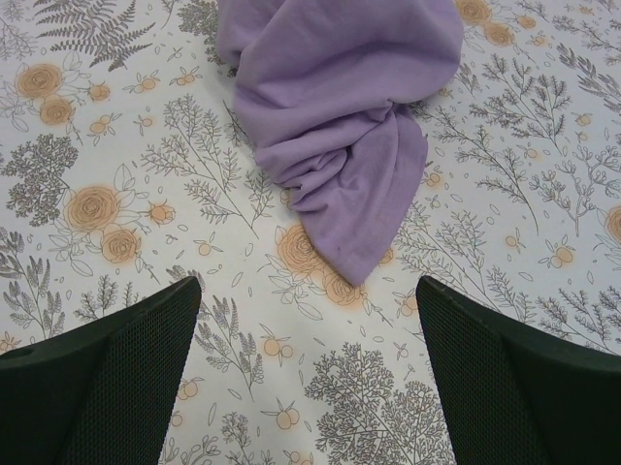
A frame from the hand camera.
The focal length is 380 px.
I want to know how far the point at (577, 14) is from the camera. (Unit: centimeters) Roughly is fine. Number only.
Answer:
40
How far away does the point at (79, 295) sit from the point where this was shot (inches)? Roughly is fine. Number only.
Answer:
11
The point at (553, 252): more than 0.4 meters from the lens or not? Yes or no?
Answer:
No
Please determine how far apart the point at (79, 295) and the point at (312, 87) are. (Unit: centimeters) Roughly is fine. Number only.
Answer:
24
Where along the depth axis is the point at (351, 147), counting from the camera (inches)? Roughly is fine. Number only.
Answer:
12
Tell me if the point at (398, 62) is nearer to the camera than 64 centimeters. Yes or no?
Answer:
Yes
